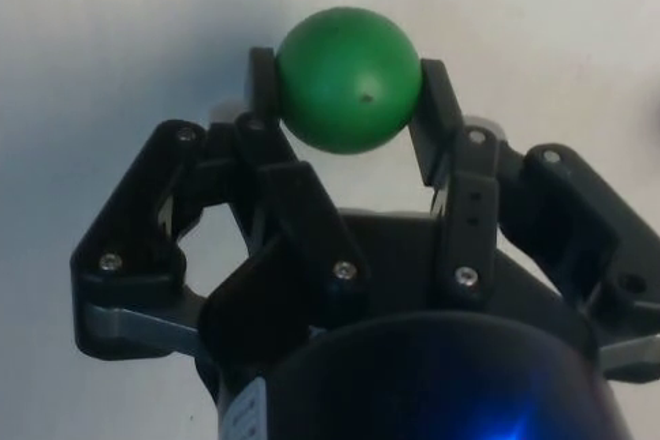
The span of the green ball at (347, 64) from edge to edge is 1.4 inches.
